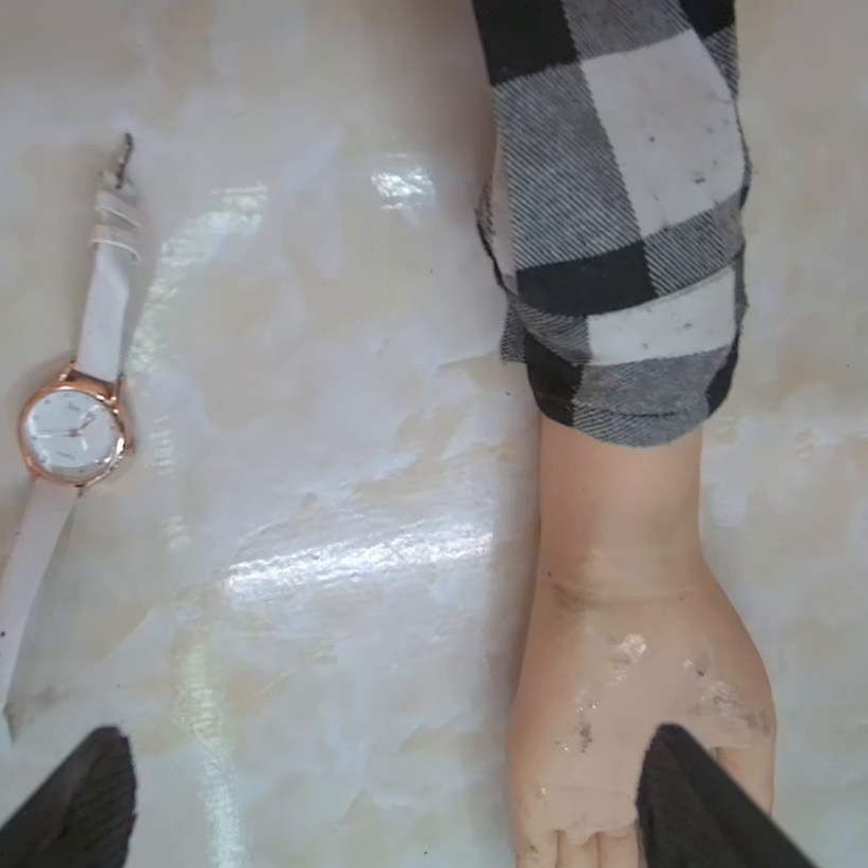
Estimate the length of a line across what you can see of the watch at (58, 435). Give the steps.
Physical size ~ 3.2 cm
Edge pixels: (17, 429), (132, 448)
Apparent size = sqrt((132 - 17)**2 + (448 - 429)**2) = 117 px
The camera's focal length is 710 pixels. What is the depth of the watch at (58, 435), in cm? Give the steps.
Distance from the camera = focal length * physical size / apparent size = 710 * 3.2 / 117 = 19.4 cm
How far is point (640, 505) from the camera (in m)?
0.187
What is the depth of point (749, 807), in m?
0.077
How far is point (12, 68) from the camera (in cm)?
18.1
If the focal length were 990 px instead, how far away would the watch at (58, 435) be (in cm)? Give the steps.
Distance from the camera = focal length * physical size / apparent size = 990 * 3.2 / 117 = 27.1 cm
